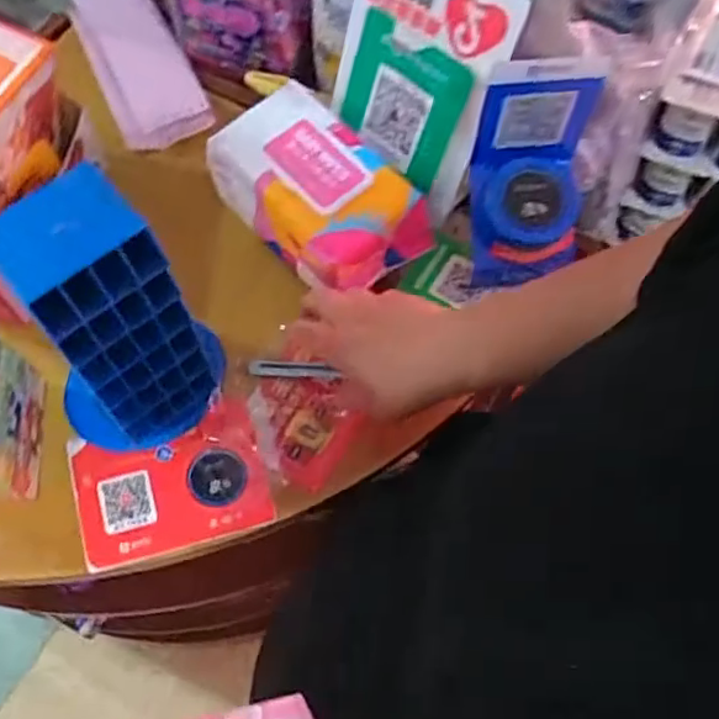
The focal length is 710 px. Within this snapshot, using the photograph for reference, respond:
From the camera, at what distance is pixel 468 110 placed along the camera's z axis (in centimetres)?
60.4

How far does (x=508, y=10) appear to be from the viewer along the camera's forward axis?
0.568 meters

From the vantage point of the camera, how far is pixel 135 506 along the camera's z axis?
1.885 ft

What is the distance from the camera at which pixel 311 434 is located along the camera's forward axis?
61.0 cm

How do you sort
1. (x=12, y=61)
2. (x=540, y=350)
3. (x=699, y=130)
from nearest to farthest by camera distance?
(x=540, y=350), (x=12, y=61), (x=699, y=130)

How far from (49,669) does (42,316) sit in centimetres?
113.7

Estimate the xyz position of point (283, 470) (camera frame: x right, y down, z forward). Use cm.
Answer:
(-6.5, 9.5, 58.7)

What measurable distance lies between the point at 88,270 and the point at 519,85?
0.356 meters

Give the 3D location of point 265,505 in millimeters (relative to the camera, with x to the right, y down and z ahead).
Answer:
(-78, 122, 577)

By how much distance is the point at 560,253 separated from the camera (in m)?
0.636

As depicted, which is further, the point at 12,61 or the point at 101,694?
the point at 101,694

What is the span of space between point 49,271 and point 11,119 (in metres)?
0.247

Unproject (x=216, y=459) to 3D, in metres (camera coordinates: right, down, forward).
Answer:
(-0.122, 0.086, 0.591)

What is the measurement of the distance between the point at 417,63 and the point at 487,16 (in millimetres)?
67

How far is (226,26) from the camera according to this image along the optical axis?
0.729m

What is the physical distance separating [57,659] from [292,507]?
995 mm

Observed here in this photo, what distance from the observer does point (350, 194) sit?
0.615 m

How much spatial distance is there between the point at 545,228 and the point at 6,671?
1.354 m

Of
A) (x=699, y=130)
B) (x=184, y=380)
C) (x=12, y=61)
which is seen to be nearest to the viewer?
(x=184, y=380)

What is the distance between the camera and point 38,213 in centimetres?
43.1

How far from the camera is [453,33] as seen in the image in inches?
23.43

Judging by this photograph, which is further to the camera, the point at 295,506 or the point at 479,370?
the point at 295,506

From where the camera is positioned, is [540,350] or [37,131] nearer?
[540,350]
